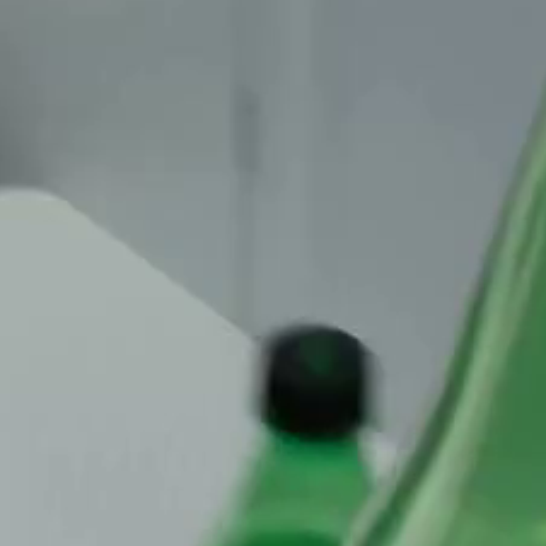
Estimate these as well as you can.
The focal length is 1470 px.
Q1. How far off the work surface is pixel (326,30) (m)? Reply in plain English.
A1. It's 0.189 m up.

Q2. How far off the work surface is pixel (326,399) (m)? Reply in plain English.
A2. It's 0.235 m up.

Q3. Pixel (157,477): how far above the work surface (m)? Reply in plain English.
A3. It's 0.000 m up.

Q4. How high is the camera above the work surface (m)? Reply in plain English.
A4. The camera is at 0.455 m.

